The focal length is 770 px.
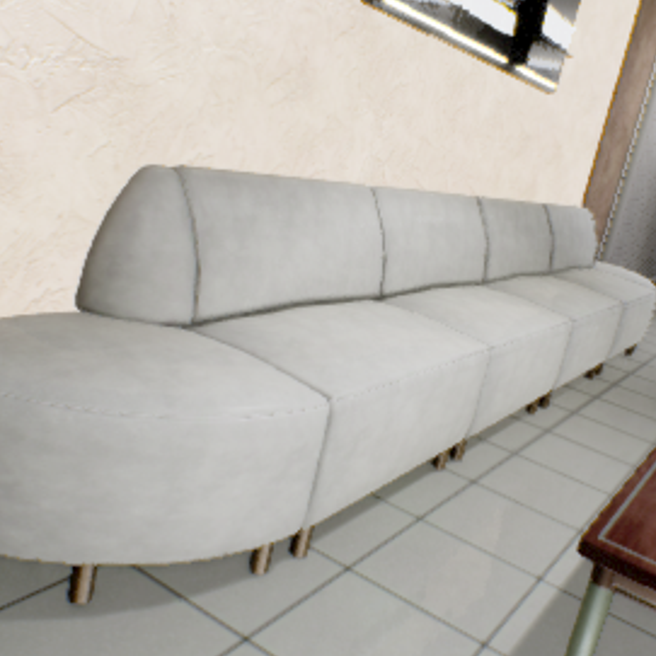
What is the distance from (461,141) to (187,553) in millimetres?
3053

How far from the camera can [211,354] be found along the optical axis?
2339mm

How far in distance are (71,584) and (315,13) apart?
2.21 m

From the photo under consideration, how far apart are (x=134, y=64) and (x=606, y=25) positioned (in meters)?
4.59

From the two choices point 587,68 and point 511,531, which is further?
point 587,68

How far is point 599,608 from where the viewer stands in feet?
6.38

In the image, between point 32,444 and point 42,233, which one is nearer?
point 32,444

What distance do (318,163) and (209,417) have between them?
1661mm

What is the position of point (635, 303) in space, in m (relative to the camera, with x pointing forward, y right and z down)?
(5.59, 2.33, -0.19)

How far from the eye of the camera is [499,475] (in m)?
3.50

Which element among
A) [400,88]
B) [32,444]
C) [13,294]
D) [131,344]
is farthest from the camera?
[400,88]

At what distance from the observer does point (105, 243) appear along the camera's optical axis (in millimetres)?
2502

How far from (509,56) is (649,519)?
3198 millimetres

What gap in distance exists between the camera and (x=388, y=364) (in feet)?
8.86

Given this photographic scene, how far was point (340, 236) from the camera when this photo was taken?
326cm

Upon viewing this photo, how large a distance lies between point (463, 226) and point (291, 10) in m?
1.74

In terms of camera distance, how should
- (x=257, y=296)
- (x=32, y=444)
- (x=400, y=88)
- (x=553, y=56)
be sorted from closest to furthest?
1. (x=32, y=444)
2. (x=257, y=296)
3. (x=400, y=88)
4. (x=553, y=56)

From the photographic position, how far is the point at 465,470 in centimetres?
348

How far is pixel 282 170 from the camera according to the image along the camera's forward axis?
322 cm

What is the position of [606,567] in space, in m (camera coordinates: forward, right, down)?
(1.92, 0.71, 0.60)

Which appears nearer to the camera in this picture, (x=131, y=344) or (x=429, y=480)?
(x=131, y=344)

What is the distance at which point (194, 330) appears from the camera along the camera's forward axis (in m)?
2.65

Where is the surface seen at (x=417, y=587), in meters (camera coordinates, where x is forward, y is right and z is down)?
(2.54, 0.31, 0.84)
